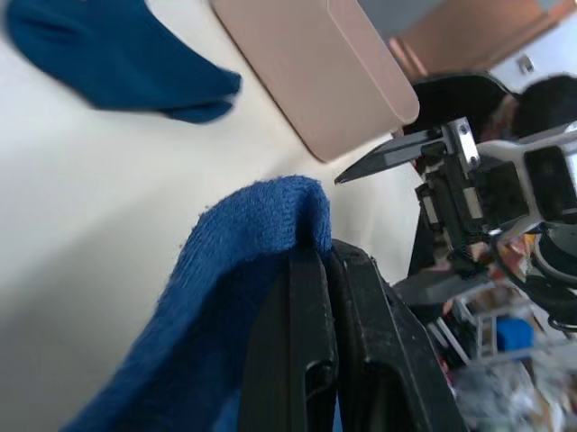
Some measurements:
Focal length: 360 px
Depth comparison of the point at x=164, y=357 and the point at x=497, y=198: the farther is the point at x=497, y=198.
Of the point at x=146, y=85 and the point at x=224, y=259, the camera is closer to the point at x=224, y=259.
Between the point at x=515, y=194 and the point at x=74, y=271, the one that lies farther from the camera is the point at x=515, y=194.
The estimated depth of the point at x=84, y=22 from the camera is 0.22 m.
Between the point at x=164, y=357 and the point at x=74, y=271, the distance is 0.11 m.
